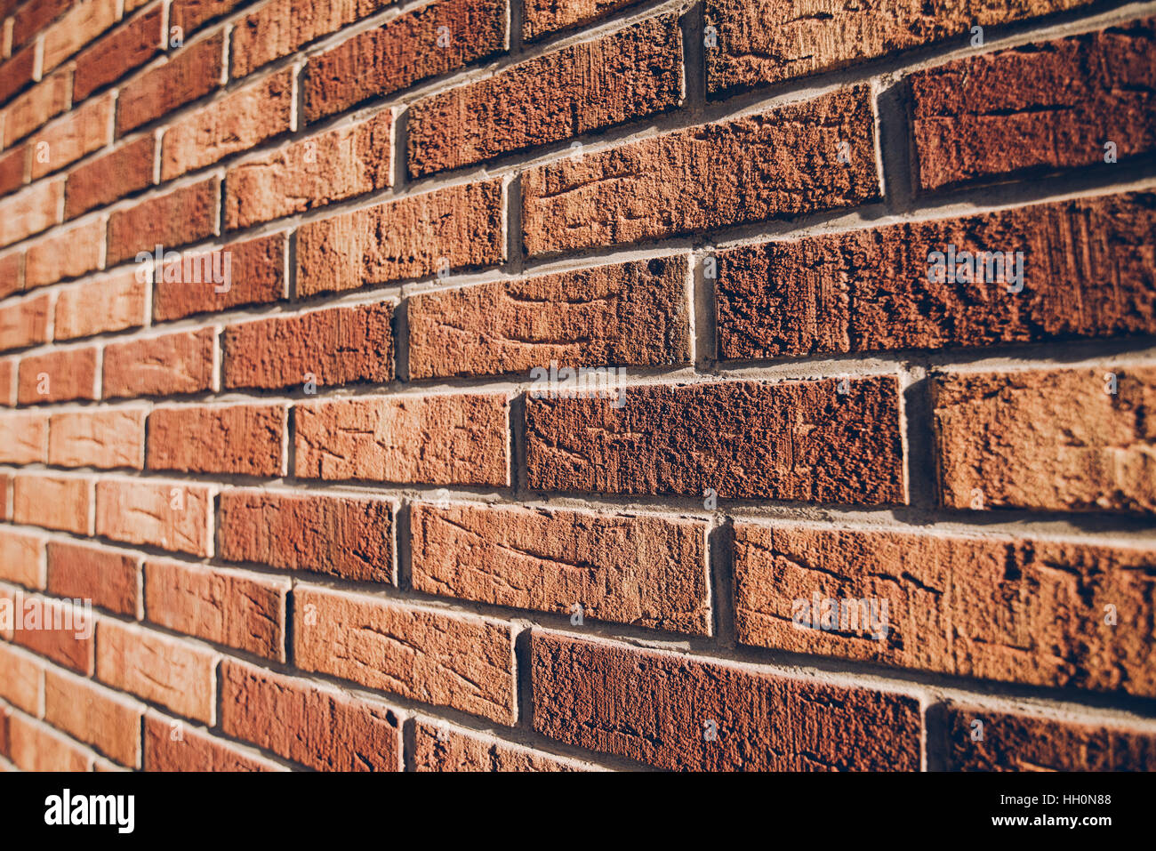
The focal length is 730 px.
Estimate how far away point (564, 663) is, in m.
0.437
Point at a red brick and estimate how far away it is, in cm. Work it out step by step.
Pixel: (718, 704)
Edge pixels: (534, 687), (919, 742)
Size in the image = √((919 − 534)² + (742 − 687)²) = 389 px
Physical size ≈ 21.0 cm
Depth = focal length × physical size ÷ size in the image = 730 × 21.0 ÷ 389 = 39.4 cm
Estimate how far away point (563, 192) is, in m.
0.446
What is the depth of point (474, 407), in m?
0.470
